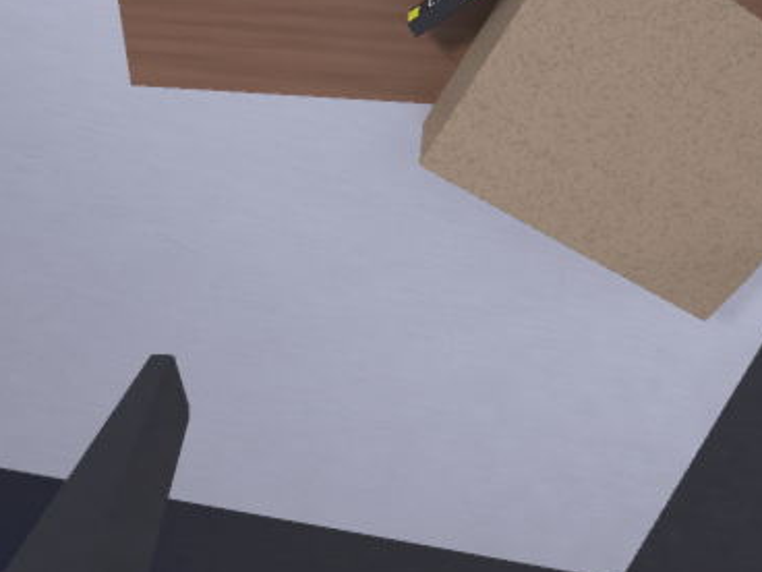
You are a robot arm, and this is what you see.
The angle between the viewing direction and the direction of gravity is 34°.
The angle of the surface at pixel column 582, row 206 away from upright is 90°.
